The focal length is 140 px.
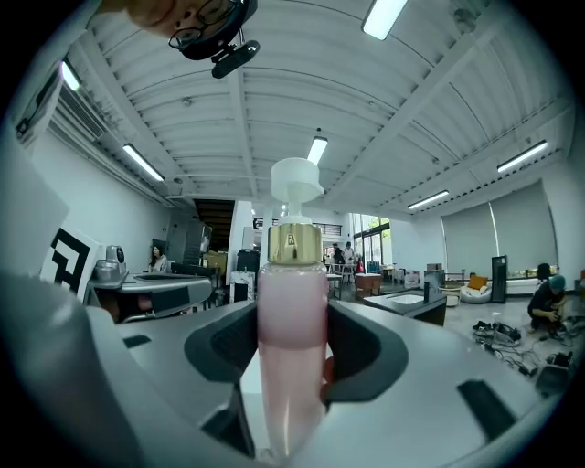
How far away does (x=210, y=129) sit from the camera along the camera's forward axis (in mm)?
1676

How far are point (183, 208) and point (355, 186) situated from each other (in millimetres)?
5777

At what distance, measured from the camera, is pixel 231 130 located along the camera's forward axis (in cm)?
175.0

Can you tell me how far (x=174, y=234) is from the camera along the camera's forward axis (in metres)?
4.673

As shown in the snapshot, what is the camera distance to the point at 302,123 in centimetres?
165.5

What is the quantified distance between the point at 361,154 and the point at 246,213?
13.684ft

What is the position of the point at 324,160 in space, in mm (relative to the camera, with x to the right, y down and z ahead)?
(560, -1378, 2397)

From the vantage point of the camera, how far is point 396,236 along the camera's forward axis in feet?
15.882

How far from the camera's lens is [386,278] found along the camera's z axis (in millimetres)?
5112

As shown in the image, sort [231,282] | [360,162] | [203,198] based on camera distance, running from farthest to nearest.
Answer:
1. [203,198]
2. [231,282]
3. [360,162]

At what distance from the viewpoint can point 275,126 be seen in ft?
5.632

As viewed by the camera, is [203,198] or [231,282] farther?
[203,198]

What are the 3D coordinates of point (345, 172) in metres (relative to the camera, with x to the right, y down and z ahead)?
(1.068, -1.289, 2.675)

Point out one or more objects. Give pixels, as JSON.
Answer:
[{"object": "bottle", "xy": [293, 301]}]

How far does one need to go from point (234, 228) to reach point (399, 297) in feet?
12.598

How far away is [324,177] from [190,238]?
3.997 m

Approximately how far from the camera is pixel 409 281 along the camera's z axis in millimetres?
3940

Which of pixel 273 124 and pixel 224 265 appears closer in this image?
pixel 273 124
